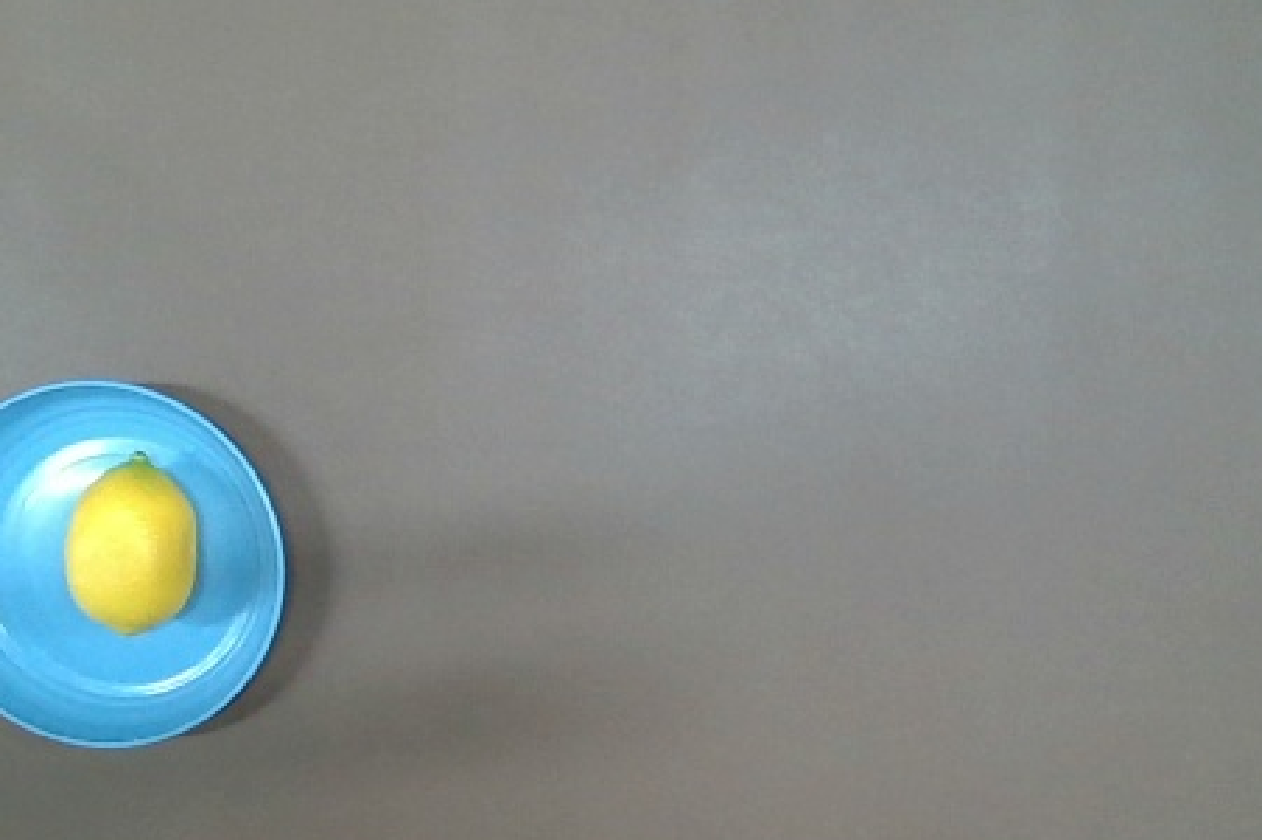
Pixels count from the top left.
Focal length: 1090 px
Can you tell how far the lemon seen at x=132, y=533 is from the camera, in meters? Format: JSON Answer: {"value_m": 0.536}
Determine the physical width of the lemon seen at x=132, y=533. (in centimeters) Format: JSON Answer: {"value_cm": 7.5}
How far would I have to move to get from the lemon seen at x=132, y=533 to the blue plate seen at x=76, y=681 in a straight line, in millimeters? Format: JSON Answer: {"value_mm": 118}
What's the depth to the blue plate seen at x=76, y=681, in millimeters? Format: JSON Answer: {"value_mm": 596}
